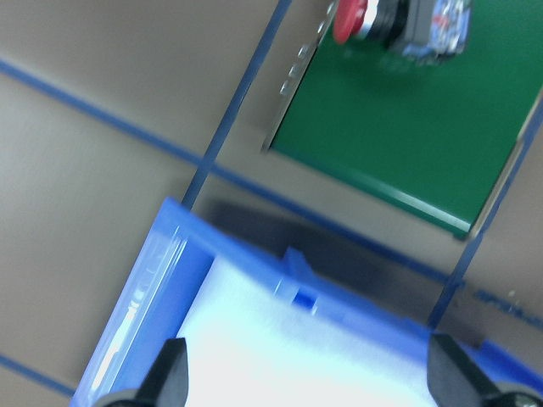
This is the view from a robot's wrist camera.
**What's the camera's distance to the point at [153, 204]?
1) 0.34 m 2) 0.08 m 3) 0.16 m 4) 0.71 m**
1)

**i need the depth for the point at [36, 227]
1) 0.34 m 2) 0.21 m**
1)

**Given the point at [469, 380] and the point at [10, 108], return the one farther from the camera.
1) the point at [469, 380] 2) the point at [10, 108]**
2)

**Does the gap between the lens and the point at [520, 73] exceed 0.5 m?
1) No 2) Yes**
1)

